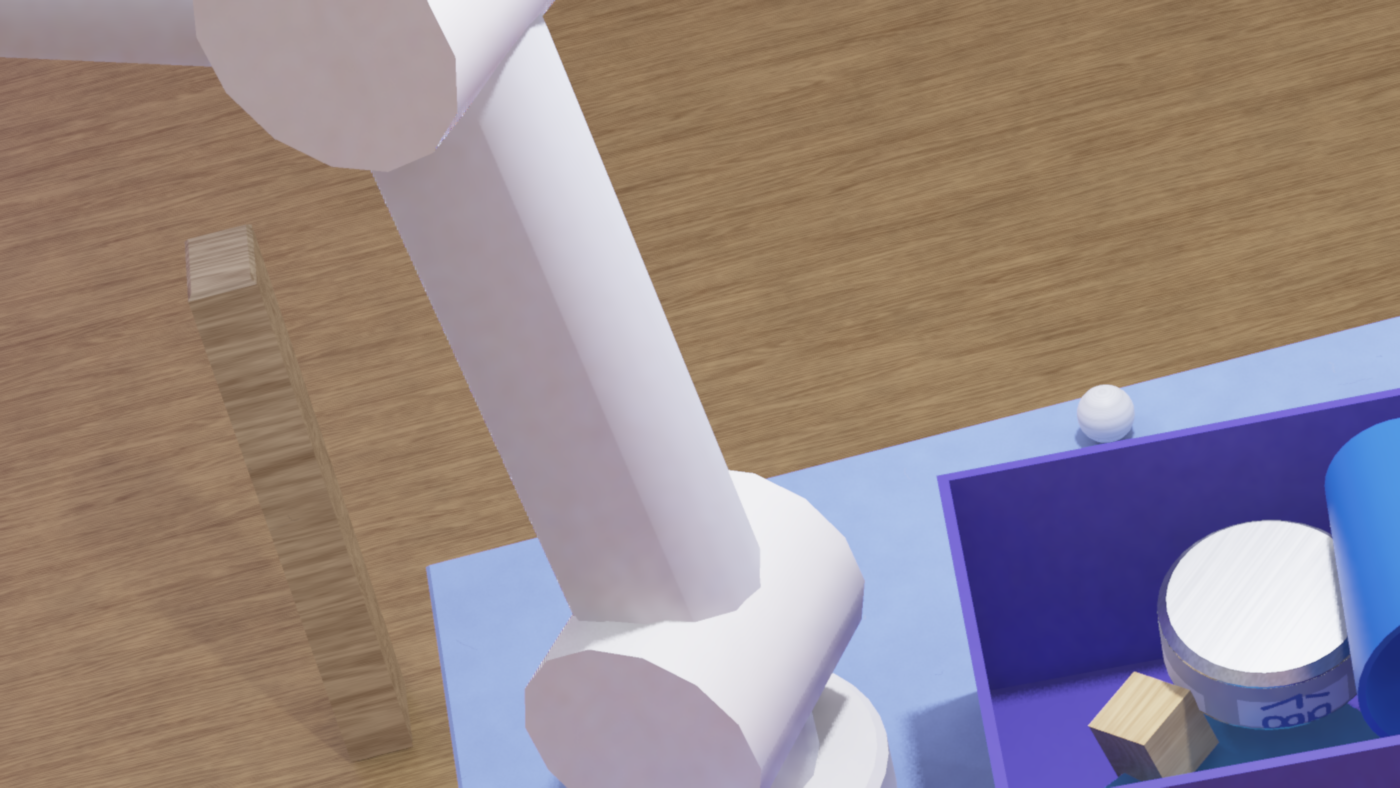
Question: Point (673, 394) and point (919, 645): which one is nearer to the camera?
[A] point (673, 394)
[B] point (919, 645)
Answer: [A] point (673, 394)

Question: The ball at (1105, 413): more than 0.7 m from the lens or not?
[A] Yes
[B] No
Answer: [A] Yes

Question: What's the distance to the block at (1153, 730) from the camera position?
[A] 1.28 m
[B] 2.64 m
Answer: [A] 1.28 m

Question: How far back from the lens is the can at (1258, 626)?
[A] 0.70 m
[B] 2.33 m
[C] 0.38 m
[D] 1.28 m
Answer: [D] 1.28 m

Question: Which is closer: point (37, 313), point (533, 399)?
[A] point (533, 399)
[B] point (37, 313)
Answer: [A] point (533, 399)

Question: I'd like to know which is nearer the camera: point (560, 762) or point (642, 251).
[A] point (642, 251)
[B] point (560, 762)
Answer: [B] point (560, 762)

